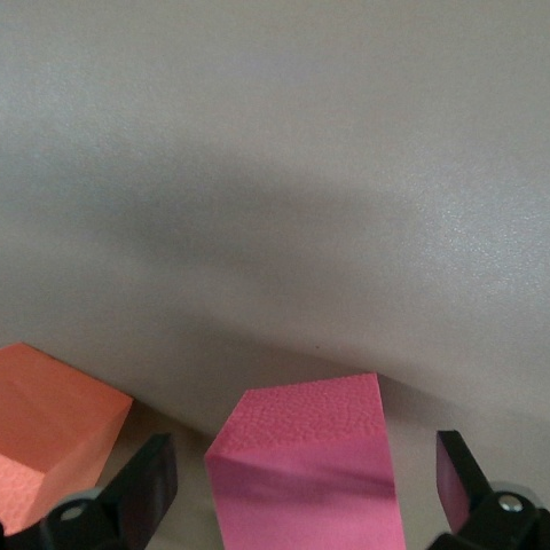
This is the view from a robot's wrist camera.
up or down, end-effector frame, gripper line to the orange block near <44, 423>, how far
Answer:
The orange block near <44, 423> is 5 mm up.
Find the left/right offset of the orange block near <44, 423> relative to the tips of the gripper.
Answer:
That's 99 mm left.
